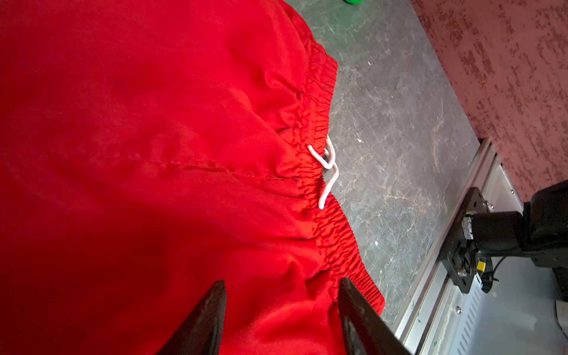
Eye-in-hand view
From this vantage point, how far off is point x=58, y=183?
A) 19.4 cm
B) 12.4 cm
B
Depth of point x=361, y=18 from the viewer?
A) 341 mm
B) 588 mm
A
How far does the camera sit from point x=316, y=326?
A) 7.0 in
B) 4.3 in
A
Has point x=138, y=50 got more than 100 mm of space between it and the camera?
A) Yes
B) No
A
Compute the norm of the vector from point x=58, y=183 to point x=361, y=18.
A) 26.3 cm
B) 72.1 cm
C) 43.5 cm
C
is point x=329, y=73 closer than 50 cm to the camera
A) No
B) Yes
B
